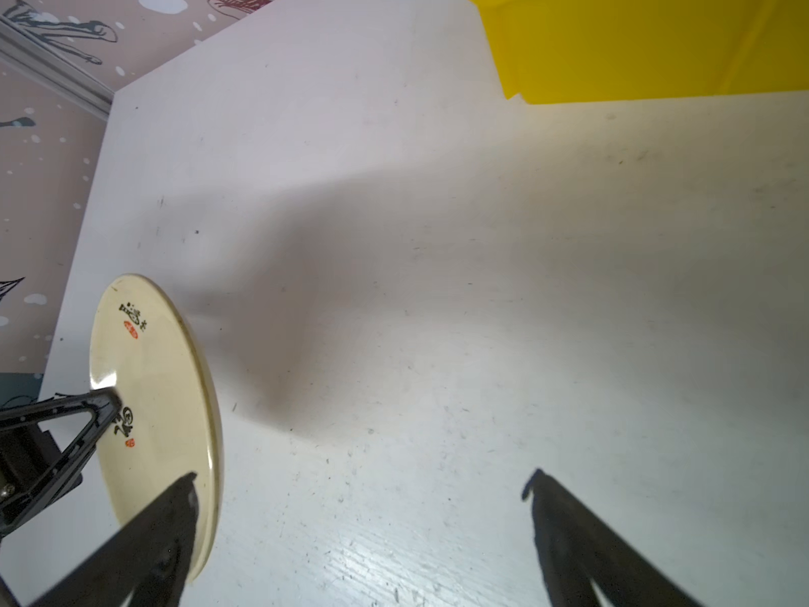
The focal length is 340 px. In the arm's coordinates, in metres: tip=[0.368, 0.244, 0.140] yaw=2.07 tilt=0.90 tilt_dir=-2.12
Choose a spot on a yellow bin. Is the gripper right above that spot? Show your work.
Yellow bin: at (571, 49)
Going straight down, the gripper lands at: (476, 445)
Gap right in the image: about 0.073 m
Gap up in the image: about 0.176 m
Image right, in the arm's axes = (cos(yaw), sin(yaw)) = (cos(2.07), sin(2.07)) = (-0.479, 0.878)
Image up, in the arm's axes = (-sin(yaw), cos(yaw)) = (-0.878, -0.479)
Move = gap right * image right + gap up * image up = 0.073 * (-0.479, 0.878) + 0.176 * (-0.878, -0.479) = (-0.189, -0.020) m
New position = tip + move = (0.368, 0.244) + (-0.189, -0.020) = (0.179, 0.224) m
Distance to move = sqrt((-0.189)^2 + (-0.020)^2) = 0.190 m
Lined up (within 0.02 m)? 0.190 >= 0.02, so no
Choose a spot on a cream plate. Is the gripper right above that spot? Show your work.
Cream plate: at (163, 441)
Going straight down, the gripper lands at: (476, 445)
Gap right in the image: about -0.161 m
Gap up in the image: about 0.001 m
Image right, in the arm's axes = (cos(yaw), sin(yaw)) = (cos(2.07), sin(2.07)) = (-0.479, 0.878)
Image up, in the arm's axes = (-sin(yaw), cos(yaw)) = (-0.878, -0.479)
Move = gap right * image right + gap up * image up = -0.161 * (-0.479, 0.878) + 0.001 * (-0.878, -0.479) = (0.076, -0.142) m
New position = tip + move = (0.368, 0.244) + (0.076, -0.142) = (0.444, 0.102) m
Distance to move = sqrt(0.076^2 + (-0.142)^2) = 0.161 m
Lined up (within 0.02 m)? 0.161 >= 0.02, so no
